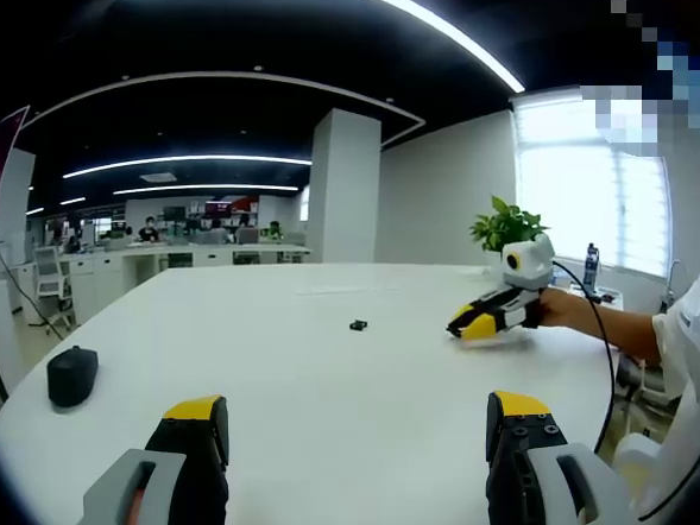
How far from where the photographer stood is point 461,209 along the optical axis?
274.5cm

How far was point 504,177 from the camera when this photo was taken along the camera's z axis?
221.5cm

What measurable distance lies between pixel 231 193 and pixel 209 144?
1.806m

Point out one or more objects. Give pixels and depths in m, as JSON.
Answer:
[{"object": "potted plant", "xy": [508, 227], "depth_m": 0.911}, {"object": "white table", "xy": [315, 387], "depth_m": 0.204}]

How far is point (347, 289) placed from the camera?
63.0cm

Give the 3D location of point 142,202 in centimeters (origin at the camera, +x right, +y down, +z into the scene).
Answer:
(-525.6, -166.6, 467.1)

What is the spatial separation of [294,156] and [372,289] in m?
4.478

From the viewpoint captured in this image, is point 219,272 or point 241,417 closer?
point 241,417

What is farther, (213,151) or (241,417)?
(213,151)

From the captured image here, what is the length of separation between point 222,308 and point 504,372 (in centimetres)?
45.6

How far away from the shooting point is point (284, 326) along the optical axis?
0.362m

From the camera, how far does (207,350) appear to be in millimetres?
250

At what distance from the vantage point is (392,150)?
3.905 m

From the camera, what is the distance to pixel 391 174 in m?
3.935

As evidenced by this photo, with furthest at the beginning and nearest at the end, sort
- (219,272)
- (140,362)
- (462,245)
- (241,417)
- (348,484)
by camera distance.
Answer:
(462,245) → (219,272) → (140,362) → (241,417) → (348,484)

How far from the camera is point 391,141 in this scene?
3752mm

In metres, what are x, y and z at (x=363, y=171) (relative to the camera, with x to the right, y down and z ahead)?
(0.163, -1.147, 3.041)

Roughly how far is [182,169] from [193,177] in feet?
1.734
